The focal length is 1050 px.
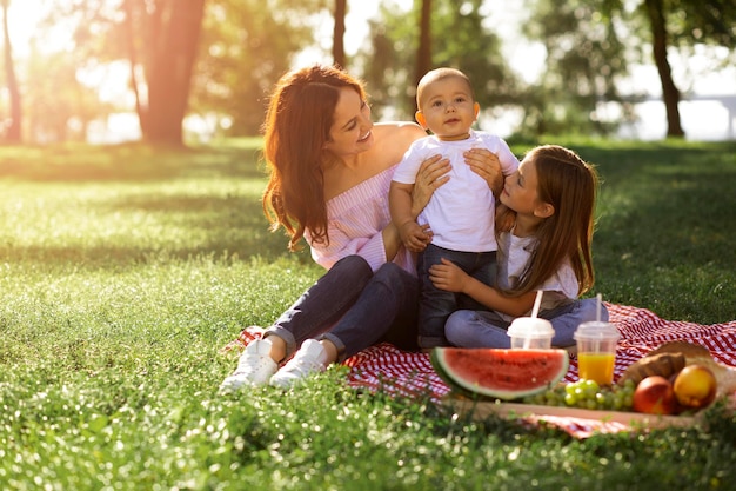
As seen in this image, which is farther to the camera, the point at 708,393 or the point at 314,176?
the point at 314,176

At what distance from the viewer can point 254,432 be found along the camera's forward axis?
3562 mm

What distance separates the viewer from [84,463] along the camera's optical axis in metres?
3.23

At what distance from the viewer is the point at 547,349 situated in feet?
14.1

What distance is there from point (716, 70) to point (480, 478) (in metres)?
37.7

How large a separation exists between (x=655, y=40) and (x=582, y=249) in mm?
23915

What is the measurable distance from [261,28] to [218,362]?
4103 cm

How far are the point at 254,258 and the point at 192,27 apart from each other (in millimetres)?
16106

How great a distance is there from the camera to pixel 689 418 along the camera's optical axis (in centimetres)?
365

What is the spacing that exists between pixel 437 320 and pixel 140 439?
192cm

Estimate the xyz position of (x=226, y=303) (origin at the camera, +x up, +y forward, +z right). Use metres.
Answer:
(-0.34, 6.20, -0.83)

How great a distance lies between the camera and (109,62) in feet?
129

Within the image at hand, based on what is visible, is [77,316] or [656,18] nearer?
[77,316]

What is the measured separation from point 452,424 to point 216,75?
144 feet

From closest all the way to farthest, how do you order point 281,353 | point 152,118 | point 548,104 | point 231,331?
point 281,353, point 231,331, point 152,118, point 548,104

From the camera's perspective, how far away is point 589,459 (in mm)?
3316

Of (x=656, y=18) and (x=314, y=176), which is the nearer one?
(x=314, y=176)

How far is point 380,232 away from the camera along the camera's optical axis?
535cm

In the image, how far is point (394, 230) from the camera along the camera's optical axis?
528 centimetres

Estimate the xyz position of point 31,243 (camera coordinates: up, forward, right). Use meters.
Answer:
(0.02, 9.39, -3.00)

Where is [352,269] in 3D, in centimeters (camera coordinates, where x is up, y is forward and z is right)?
(-11, 493, -7)

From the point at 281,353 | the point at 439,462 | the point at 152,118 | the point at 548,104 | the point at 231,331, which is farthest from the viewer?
the point at 548,104

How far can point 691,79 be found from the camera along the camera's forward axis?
40.8m
